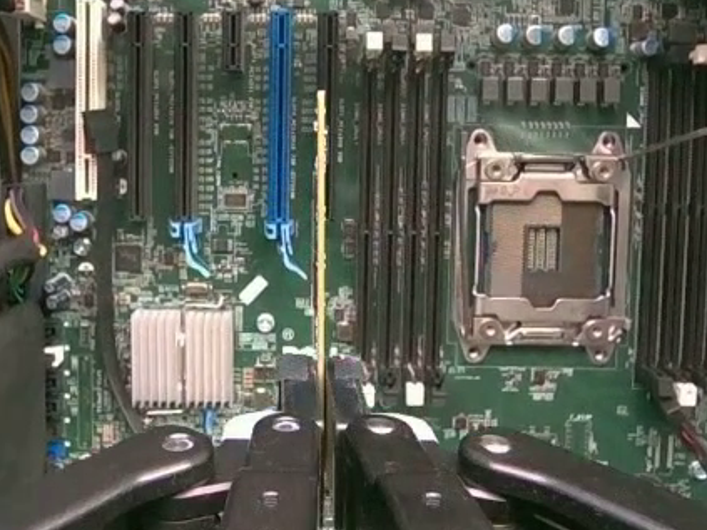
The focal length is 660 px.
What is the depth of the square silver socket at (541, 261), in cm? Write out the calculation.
Real size ≈ 8.3 cm
Opposite edges: (541, 154), (541, 345)
Size in pixels = 345 - 154 = 191 px
Depth = focal length × real size / size in pixels = 660 × 8.3 / 191 = 28.7 cm
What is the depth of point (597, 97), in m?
0.284
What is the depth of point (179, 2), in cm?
28.9
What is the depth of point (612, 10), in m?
0.284
